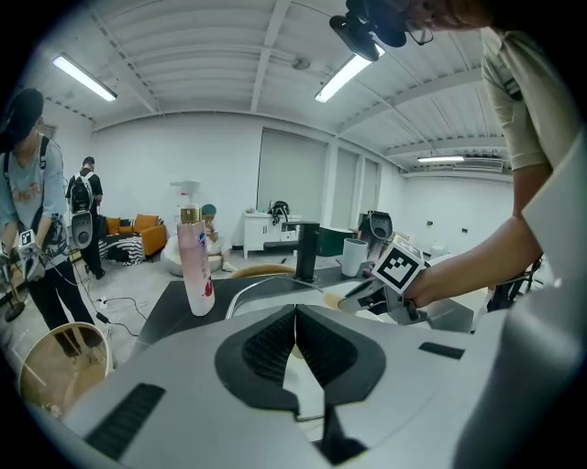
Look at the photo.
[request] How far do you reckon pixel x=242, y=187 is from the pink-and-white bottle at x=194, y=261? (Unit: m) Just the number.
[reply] 2.63
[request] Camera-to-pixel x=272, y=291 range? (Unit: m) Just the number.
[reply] 0.36
